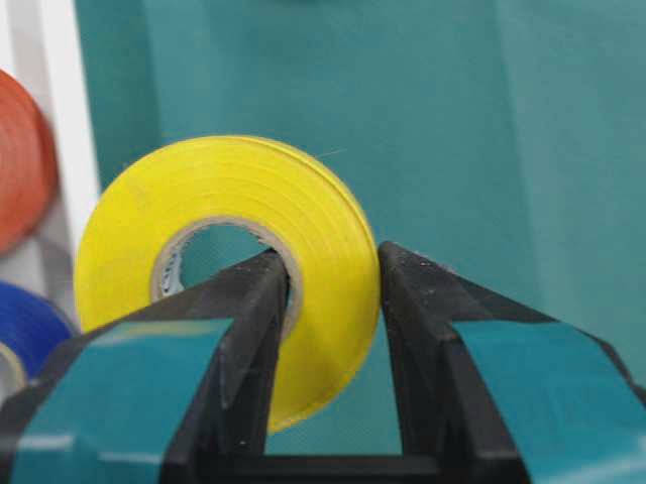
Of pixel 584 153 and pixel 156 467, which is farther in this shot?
pixel 584 153

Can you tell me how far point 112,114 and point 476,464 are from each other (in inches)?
8.52

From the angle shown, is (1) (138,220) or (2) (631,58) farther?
(2) (631,58)

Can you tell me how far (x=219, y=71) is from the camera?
0.246 metres

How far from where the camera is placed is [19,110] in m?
0.224

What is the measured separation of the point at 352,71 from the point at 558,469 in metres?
0.200

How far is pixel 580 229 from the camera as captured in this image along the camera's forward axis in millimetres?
237

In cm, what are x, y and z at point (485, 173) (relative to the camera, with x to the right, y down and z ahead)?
(6.4, -2.4, 23.9)

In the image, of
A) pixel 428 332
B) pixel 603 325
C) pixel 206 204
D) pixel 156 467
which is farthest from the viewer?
pixel 603 325

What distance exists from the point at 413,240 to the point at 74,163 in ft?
0.398

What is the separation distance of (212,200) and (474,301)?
59 millimetres

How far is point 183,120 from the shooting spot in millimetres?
246

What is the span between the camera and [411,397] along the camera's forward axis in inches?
4.95

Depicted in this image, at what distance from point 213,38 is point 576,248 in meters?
0.158

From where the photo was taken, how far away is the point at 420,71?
242mm

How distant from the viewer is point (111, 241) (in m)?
0.137

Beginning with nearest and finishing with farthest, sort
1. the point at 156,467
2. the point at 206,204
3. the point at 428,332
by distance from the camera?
the point at 156,467 → the point at 428,332 → the point at 206,204

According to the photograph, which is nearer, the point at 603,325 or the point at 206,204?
the point at 206,204

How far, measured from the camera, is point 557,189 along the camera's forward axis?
237mm

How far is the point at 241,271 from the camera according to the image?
0.405 ft

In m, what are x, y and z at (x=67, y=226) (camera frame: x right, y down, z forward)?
(-0.093, -0.004, 0.244)

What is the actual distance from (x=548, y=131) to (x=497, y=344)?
0.177 meters

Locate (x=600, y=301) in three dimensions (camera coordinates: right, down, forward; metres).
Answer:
(0.105, 0.024, 0.235)
